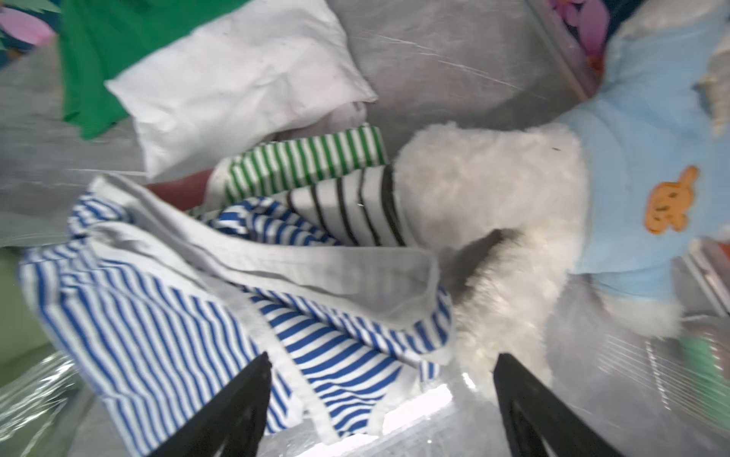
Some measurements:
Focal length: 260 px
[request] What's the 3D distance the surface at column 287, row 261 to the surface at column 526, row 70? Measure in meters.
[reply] 0.286 meters
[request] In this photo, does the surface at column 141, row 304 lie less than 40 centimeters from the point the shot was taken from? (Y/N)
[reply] Y
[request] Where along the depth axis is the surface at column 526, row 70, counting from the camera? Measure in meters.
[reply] 0.259 meters
